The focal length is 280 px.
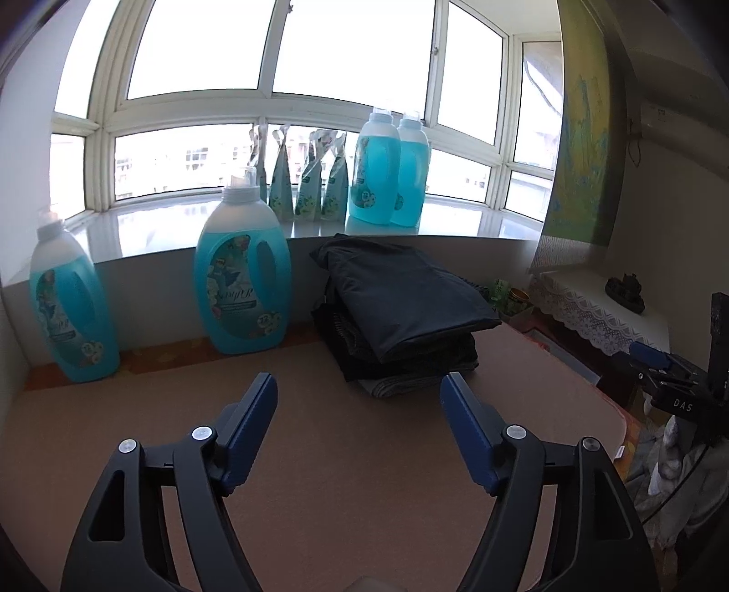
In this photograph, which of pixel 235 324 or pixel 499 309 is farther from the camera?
pixel 499 309

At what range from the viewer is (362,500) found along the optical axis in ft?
0.833

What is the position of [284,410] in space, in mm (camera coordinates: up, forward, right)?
(-150, 362, -105)

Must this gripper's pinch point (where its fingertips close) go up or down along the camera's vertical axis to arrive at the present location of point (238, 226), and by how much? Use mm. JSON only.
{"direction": "up", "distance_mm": 143}

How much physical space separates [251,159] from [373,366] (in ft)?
1.661

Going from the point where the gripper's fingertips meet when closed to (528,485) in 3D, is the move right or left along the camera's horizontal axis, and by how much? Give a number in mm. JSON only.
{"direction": "right", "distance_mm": 44}

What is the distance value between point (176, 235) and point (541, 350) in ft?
2.767

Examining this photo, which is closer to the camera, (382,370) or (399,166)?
(382,370)

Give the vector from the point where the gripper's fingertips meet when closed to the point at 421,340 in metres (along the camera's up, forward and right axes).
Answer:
(-0.010, 0.191, 0.072)

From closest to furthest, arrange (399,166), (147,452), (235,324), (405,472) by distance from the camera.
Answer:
(147,452)
(405,472)
(235,324)
(399,166)

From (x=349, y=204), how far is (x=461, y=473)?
64.3 centimetres

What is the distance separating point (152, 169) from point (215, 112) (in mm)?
350

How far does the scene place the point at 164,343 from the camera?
440 mm

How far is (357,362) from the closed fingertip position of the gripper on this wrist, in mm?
271

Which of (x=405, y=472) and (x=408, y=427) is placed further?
(x=408, y=427)

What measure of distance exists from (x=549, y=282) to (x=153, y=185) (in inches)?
65.91

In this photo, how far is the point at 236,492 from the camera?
0.775 feet

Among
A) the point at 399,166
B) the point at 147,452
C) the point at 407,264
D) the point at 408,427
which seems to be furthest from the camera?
the point at 399,166

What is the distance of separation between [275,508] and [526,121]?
2.321 metres

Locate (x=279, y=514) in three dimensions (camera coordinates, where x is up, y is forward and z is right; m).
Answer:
(-0.223, 0.224, -0.084)

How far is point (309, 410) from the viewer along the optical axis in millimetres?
368

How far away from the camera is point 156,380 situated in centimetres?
35.6

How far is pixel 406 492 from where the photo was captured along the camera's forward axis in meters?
0.267

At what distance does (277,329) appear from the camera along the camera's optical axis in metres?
0.476

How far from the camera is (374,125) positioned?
58.8cm

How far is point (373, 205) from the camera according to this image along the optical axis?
2.144ft

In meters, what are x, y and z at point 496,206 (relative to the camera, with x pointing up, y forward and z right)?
(0.697, 1.789, 0.998)
